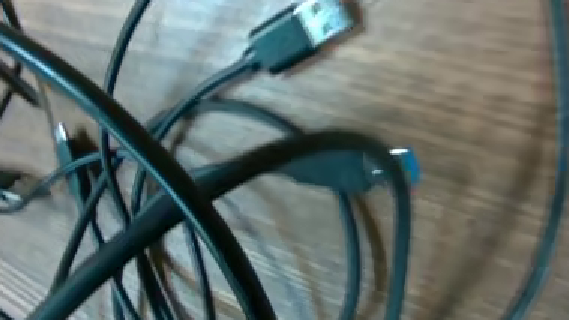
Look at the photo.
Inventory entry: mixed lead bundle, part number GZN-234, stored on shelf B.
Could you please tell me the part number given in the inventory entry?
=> GZN-234
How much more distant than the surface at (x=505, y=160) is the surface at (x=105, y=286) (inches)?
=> 3.4 inches.
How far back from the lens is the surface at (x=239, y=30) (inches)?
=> 6.2 inches.
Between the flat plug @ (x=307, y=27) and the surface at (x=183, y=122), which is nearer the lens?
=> The flat plug @ (x=307, y=27).
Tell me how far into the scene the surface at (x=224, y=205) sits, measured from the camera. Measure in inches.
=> 6.8 inches.
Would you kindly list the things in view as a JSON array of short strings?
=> ["dark cables", "cable connectors", "wood-grain surface"]
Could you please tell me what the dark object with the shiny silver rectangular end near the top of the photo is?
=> A USB plug
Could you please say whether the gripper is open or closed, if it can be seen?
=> No gripper is visible
